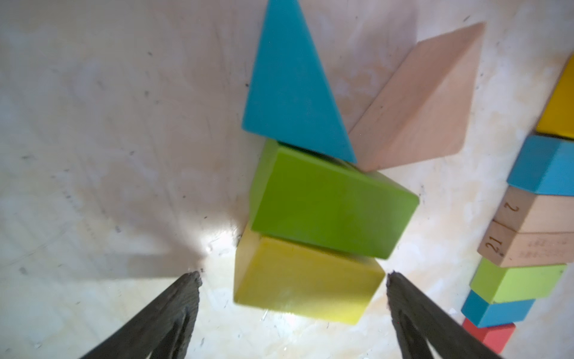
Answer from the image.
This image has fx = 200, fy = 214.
Q1. In order to align with the green block seen at <332, 202>, should the arm translate left or right?
A1. right

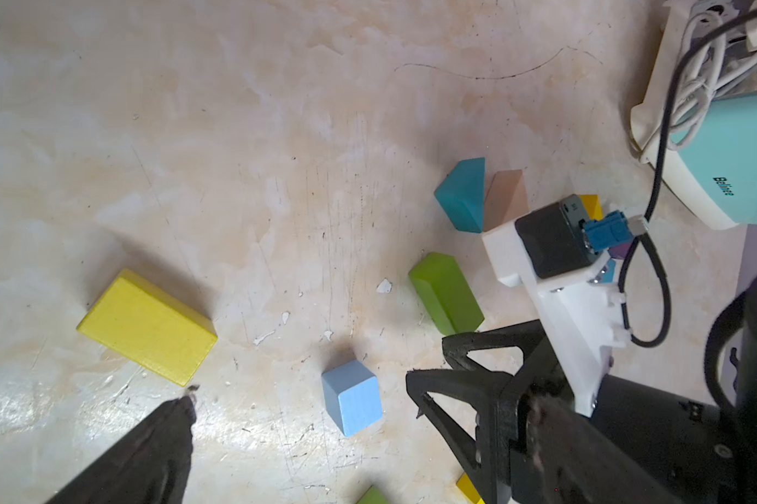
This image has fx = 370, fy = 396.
Q2. In order to align with the white bracket seen at <567, 309>, should the arm translate left or right?
A2. right

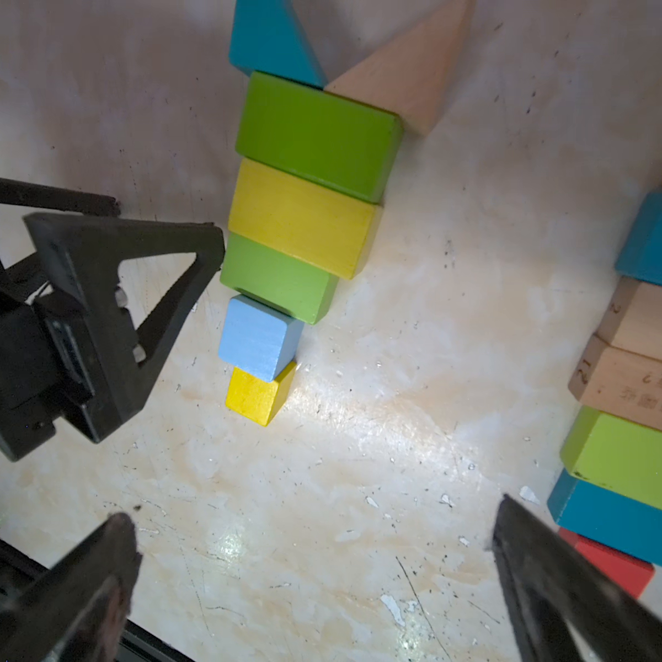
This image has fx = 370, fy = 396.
Q3. In order to align with the shorter green brick, should the arm translate left or right?
A3. left

